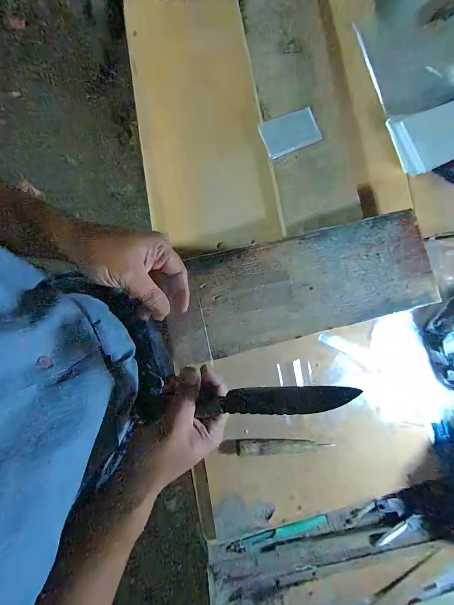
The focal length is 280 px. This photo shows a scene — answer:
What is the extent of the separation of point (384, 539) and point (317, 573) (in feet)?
0.460

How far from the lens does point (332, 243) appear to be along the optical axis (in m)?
0.483

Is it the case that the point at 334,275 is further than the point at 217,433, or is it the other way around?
the point at 334,275

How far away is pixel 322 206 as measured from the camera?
515mm

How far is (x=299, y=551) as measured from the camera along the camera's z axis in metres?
0.525

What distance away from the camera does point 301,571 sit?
0.509 meters

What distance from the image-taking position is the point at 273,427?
1.712ft

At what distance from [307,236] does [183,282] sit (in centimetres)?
27.6

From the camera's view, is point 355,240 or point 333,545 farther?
point 333,545

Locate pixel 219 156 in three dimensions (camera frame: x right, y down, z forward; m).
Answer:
(-0.015, -0.308, 0.566)

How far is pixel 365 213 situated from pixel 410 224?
3.17 inches

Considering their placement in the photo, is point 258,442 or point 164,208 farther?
point 164,208

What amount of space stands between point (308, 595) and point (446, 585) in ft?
0.781

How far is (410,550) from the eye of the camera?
1.723 feet

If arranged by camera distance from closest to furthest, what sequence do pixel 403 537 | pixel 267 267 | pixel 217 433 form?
pixel 217 433 < pixel 267 267 < pixel 403 537

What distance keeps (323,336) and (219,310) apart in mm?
213

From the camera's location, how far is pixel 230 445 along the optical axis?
1.654 feet

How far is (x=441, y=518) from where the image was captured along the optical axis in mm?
515

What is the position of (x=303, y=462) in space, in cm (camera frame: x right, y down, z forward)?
(14.3, 29.2, 52.9)

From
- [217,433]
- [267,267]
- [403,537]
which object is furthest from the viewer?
[403,537]

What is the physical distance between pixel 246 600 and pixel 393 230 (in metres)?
0.683

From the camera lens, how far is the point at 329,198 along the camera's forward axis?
517mm

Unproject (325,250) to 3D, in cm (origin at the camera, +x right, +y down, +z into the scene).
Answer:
(17.7, -9.5, 48.3)
